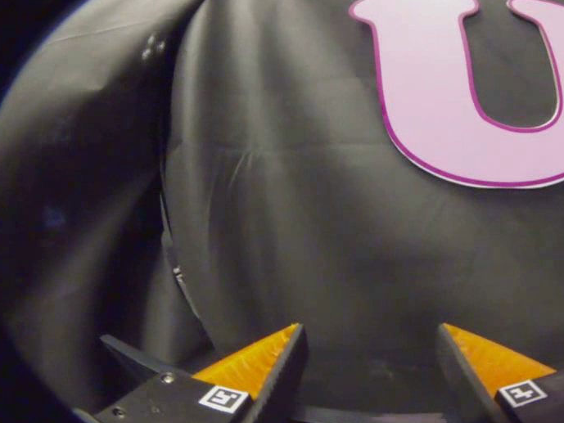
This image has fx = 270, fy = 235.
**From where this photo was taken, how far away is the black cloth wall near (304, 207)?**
28.1 cm

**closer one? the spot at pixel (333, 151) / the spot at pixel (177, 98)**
the spot at pixel (333, 151)

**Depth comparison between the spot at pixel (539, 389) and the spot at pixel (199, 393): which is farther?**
the spot at pixel (199, 393)

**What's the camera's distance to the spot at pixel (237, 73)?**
28.6 cm

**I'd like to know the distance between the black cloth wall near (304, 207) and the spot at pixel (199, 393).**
23.0 cm

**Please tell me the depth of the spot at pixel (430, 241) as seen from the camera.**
22.4 cm

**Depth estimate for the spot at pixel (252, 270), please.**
32.9 cm

